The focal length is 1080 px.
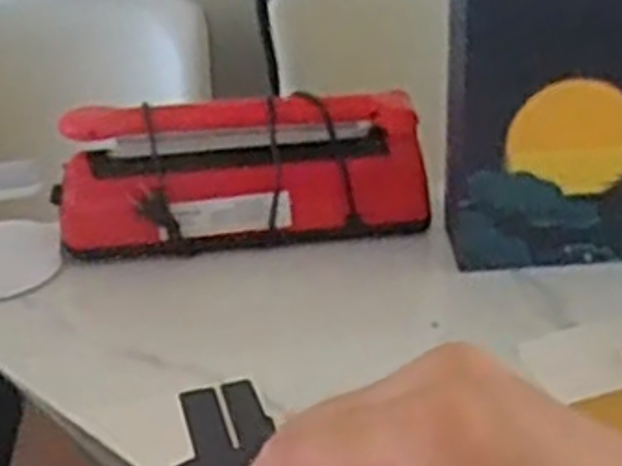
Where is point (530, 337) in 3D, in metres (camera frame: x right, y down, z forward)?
(0.152, 0.073, 0.766)

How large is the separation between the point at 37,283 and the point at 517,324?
379mm

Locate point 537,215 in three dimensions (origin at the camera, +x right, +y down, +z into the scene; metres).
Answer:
(0.167, -0.013, 0.819)

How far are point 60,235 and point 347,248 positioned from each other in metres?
0.23

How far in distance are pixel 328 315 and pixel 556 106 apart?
0.26 meters

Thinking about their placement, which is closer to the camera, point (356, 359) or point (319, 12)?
point (356, 359)

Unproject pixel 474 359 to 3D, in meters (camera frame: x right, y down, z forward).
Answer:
(0.042, 0.033, 0.281)

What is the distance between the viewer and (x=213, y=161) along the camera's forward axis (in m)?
0.84

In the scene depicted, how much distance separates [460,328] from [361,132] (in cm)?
17.7

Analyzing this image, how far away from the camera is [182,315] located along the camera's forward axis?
35.02 inches

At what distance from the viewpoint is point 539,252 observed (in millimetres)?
835

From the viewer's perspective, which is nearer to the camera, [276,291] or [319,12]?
[276,291]

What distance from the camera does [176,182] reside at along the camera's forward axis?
0.84 metres

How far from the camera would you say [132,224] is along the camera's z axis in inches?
33.14

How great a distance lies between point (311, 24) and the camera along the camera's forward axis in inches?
45.25

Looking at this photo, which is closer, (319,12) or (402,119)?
(402,119)

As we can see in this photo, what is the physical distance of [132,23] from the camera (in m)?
1.19

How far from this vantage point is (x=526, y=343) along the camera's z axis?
2.498 feet

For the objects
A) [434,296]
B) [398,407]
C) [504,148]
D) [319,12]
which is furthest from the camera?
[319,12]

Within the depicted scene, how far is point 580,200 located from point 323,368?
25.3 centimetres

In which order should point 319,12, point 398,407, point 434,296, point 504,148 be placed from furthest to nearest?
1. point 319,12
2. point 434,296
3. point 504,148
4. point 398,407

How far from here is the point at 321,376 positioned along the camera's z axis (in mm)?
915

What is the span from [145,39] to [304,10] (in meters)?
0.18
